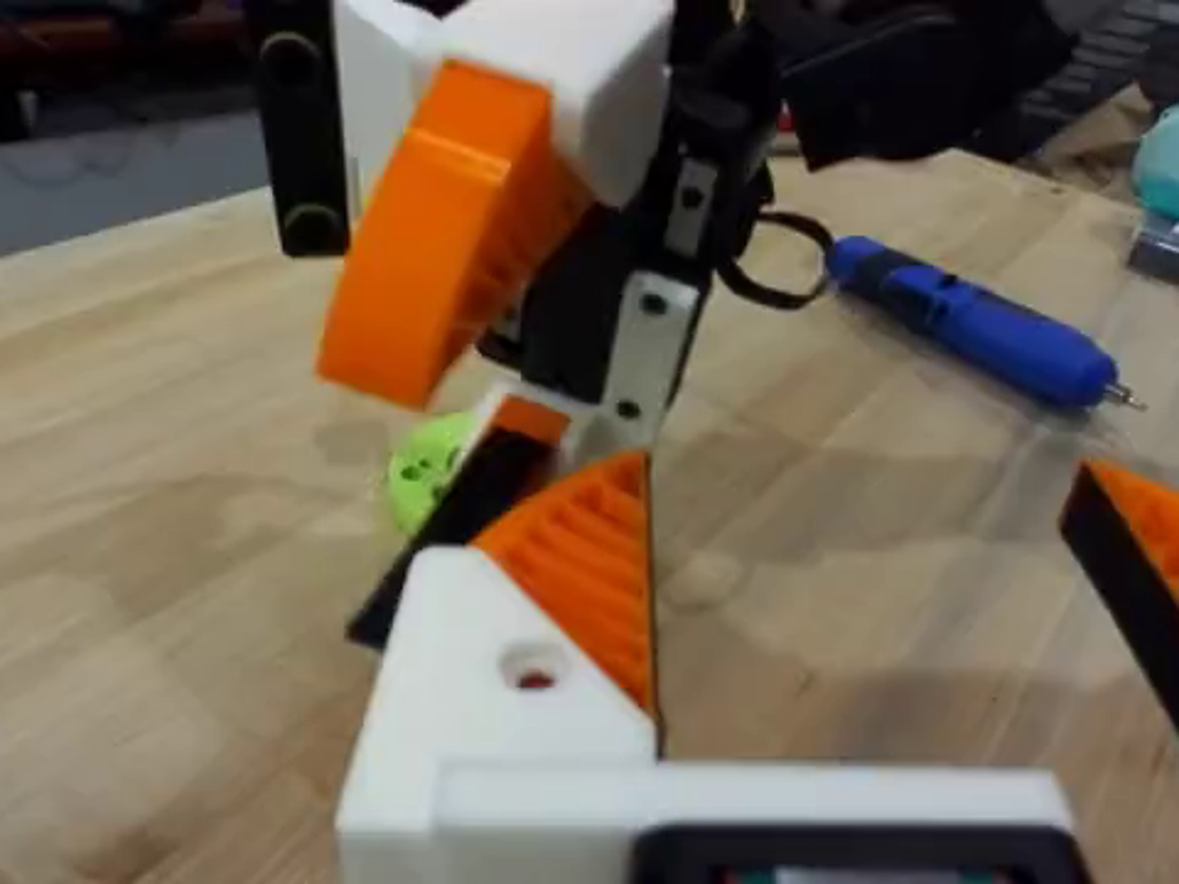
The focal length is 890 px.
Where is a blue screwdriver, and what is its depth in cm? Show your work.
Position in the image: (1037, 354)
Endpoints: (827, 259), (1138, 401)
Size in pixels = sqrt((1138 - 827)^2 + (401 - 259)^2) = 342 px
Actual size: about 21.7 cm
Depth = focal length * actual size / size in pixels = 890 * 21.7 / 342 = 56.5 cm
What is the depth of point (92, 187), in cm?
134.8
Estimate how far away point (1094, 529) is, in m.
0.17
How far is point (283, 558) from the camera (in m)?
0.37
